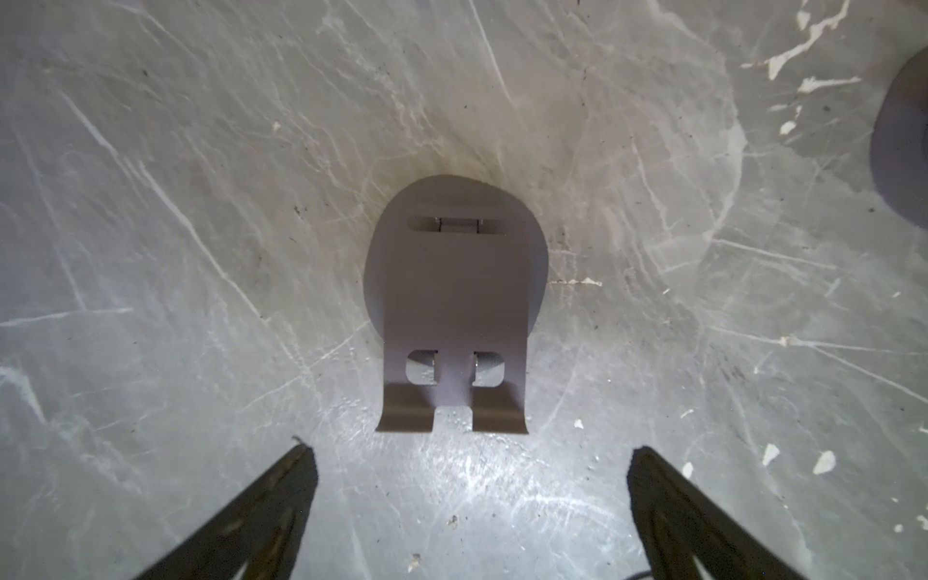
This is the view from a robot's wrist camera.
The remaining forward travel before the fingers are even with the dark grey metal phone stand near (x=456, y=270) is 5.3 centimetres.
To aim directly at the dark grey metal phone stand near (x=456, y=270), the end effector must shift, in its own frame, up.
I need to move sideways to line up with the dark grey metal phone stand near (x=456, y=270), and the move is 0.4 centimetres left.
